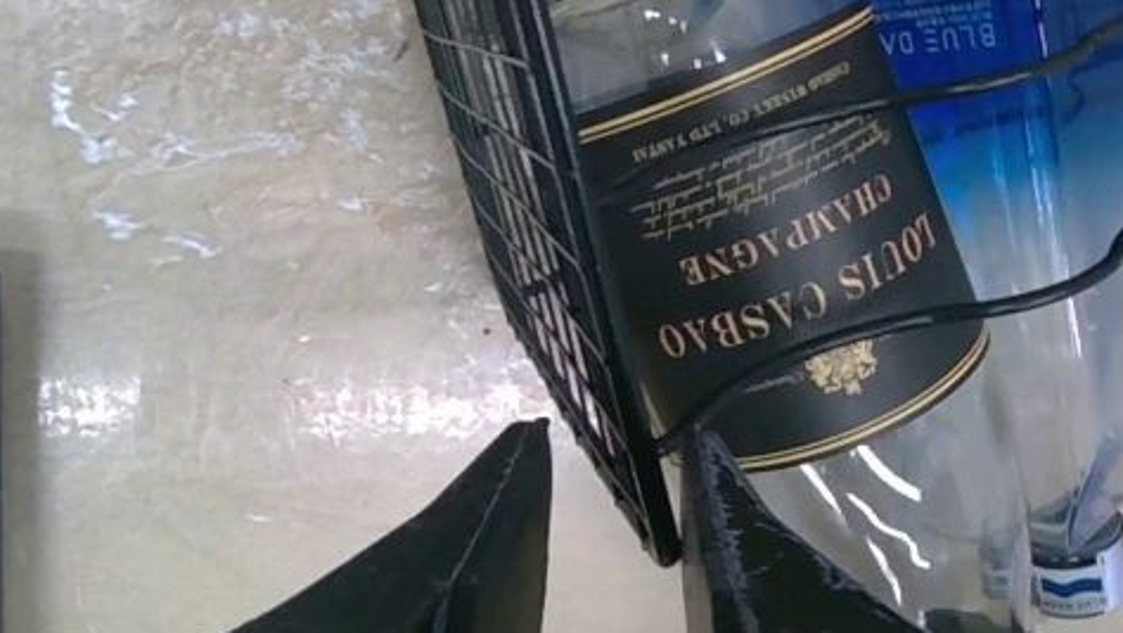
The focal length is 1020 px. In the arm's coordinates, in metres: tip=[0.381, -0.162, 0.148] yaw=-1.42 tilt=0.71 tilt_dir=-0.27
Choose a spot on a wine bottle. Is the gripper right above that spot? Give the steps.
Wine bottle: at (780, 240)
Where the gripper would land: (464, 264)
Gap right in the image ≈ 0.043 m
Gap up in the image ≈ 0.022 m
Image right, in the arm's axes = (cos(yaw), sin(yaw)) = (cos(-1.42), sin(-1.42)) = (0.150, -0.989)
Image up, in the arm's axes = (-sin(yaw), cos(yaw)) = (0.989, 0.150)
Move = gap right · image right + gap up · image up = 0.043 · (0.150, -0.989) + 0.022 · (0.989, 0.150) = (0.028, -0.039) m
New position = tip + move = (0.381, -0.162) + (0.028, -0.039) = (0.409, -0.201) m
Length of the move = √(0.028² + (-0.039)²) = 0.048 m
Lined up (within 0.02 m)? 0.048 ≥ 0.02, so no
